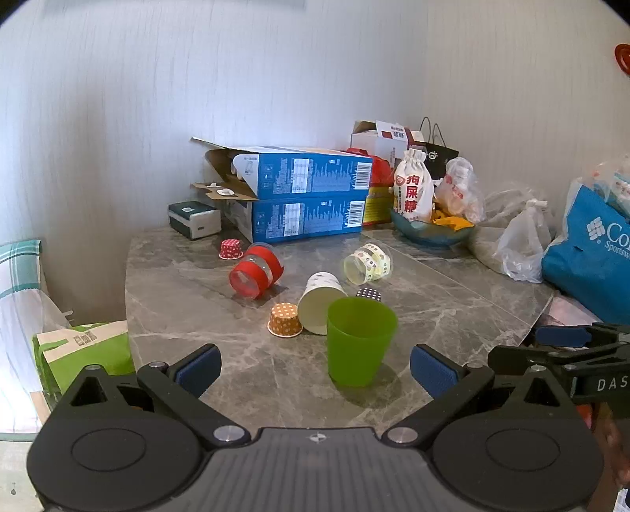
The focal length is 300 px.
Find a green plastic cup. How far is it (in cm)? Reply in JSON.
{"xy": [359, 340], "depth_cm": 26.6}
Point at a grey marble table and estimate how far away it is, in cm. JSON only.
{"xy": [453, 315], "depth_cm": 44.7}
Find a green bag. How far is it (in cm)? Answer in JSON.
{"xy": [85, 357], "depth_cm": 36.3}
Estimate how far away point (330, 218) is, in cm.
70.7
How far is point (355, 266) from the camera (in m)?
0.498
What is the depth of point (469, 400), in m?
0.070
